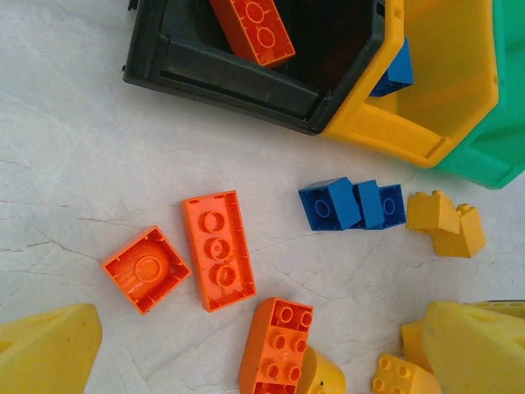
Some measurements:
**Question:** What is the distance that the fingertips are from the six-stud orange brick at (277, 345)?
**Answer:** About 11 cm

